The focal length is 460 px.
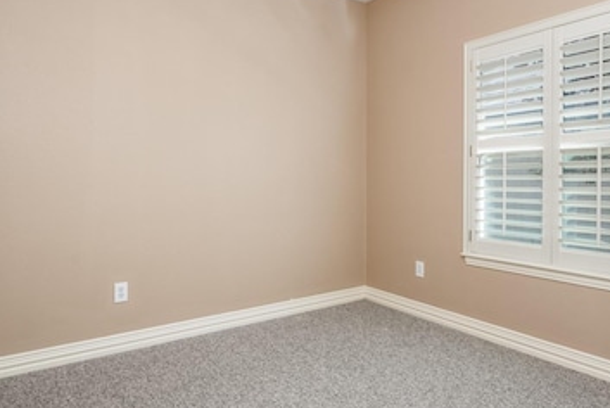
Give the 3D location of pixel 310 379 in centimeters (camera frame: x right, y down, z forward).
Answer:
(4, 88, 239)

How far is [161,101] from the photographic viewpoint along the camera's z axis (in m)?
2.88

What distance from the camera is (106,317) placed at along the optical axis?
2776 millimetres

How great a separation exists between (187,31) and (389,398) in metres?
2.44

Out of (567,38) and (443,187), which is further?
(443,187)

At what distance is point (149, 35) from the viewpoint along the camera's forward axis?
2.82m

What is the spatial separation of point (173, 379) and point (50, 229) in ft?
3.45

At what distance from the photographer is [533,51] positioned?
2.55 meters

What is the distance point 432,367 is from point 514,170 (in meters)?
1.25

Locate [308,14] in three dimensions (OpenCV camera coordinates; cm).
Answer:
(4, -146, 346)

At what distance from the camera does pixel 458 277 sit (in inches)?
122

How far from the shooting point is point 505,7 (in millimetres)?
2690

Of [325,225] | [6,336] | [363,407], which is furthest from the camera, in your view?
[325,225]

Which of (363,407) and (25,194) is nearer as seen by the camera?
(363,407)

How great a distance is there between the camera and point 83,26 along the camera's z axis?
8.61ft

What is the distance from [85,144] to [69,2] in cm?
79

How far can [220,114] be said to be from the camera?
10.2 feet

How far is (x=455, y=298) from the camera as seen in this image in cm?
311

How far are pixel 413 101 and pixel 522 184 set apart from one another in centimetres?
107

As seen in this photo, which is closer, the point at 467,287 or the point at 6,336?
the point at 6,336

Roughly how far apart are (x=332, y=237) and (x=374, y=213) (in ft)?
1.33

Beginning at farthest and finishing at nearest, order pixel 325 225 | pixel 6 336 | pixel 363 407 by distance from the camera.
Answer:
pixel 325 225, pixel 6 336, pixel 363 407

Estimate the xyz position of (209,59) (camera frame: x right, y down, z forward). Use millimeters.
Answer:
(-619, -965, 3048)
